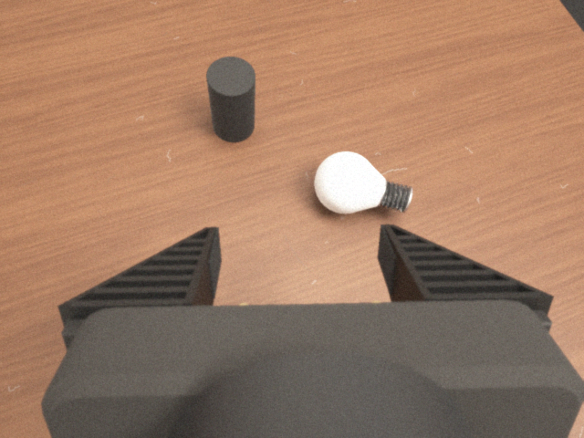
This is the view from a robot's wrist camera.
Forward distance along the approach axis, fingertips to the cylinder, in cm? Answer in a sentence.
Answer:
That'd be 10.8 centimeters.
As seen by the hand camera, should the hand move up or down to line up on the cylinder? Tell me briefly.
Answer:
Up, in its own frame.
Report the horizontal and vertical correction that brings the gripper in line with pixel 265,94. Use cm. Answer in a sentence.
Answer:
Jog 1.6 centimeters to the left and 1.4 centimeters up.
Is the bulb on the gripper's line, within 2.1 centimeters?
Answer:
Nope
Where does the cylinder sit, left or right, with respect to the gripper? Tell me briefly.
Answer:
Left.
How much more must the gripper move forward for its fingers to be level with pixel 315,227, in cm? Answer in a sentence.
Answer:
I'd say 9.5 centimeters.
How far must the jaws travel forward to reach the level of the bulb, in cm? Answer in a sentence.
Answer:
I'd say 8.4 centimeters.
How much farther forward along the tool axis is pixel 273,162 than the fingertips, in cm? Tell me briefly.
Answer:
Pixel 273,162: 12.8 centimeters.
